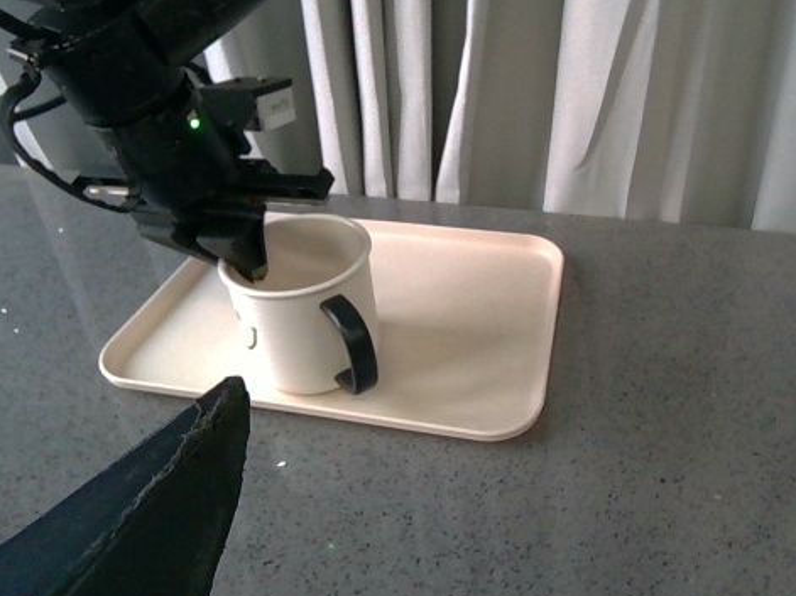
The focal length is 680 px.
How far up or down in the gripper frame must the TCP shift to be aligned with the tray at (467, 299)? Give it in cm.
Down 22.8 centimeters
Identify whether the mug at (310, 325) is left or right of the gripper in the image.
Left
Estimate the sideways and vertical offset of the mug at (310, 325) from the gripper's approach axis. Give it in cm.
Left 10.3 centimeters; down 16.4 centimeters
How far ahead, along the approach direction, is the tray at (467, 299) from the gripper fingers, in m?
0.360 meters
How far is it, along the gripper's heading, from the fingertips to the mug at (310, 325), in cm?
23.9 centimeters
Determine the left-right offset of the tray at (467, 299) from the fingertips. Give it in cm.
Left 1.4 centimeters
